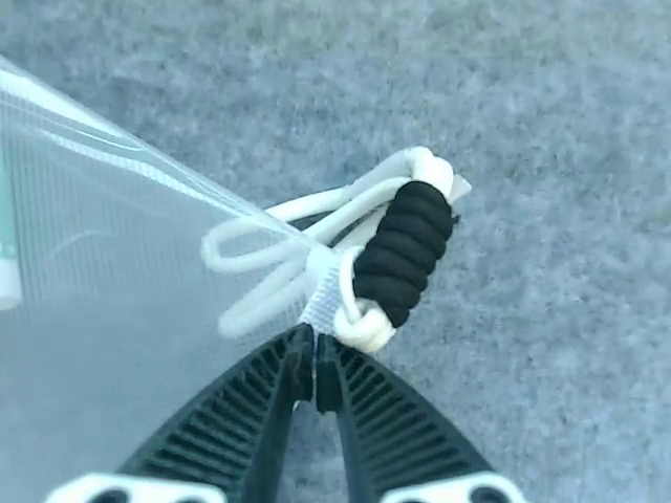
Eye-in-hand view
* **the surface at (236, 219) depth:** 14.0 cm
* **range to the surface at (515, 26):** 16.2 cm
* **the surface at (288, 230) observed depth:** 13.8 cm
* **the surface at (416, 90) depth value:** 15.8 cm
